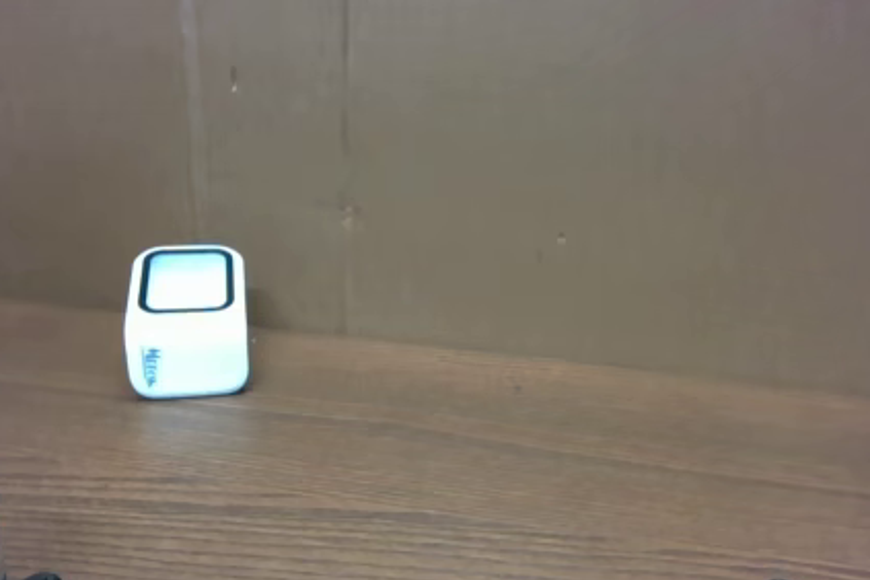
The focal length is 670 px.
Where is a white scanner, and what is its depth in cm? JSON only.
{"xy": [190, 319], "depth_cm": 50.8}
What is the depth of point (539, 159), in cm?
55.9
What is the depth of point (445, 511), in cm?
41.1
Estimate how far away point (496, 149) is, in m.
0.561
